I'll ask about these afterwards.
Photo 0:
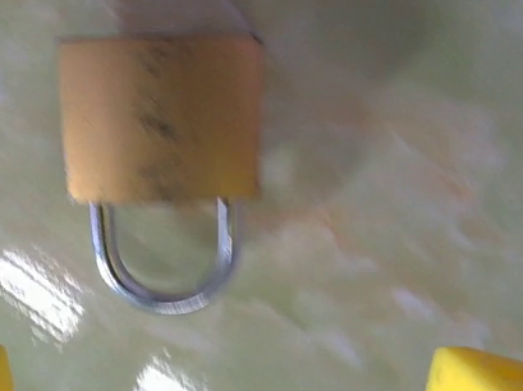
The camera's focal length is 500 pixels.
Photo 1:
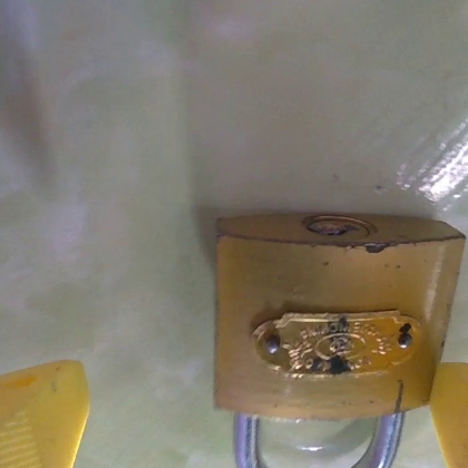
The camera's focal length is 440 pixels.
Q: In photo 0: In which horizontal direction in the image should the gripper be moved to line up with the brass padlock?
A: Left.
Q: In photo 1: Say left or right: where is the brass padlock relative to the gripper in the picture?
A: Right.
